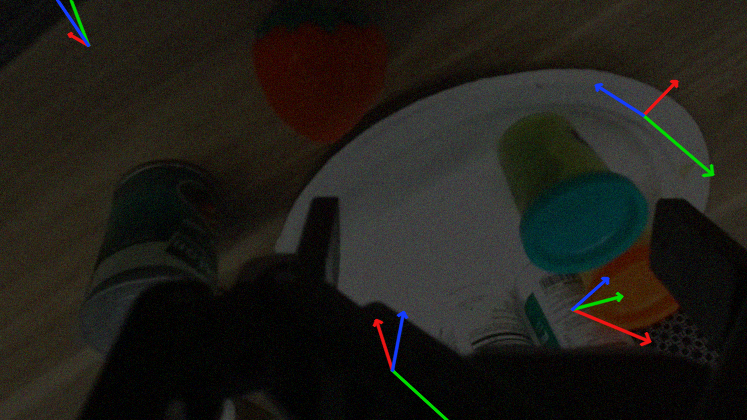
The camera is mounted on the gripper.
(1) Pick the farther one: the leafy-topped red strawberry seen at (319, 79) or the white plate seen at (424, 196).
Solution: the white plate
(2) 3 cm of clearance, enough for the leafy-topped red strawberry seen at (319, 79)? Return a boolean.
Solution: false
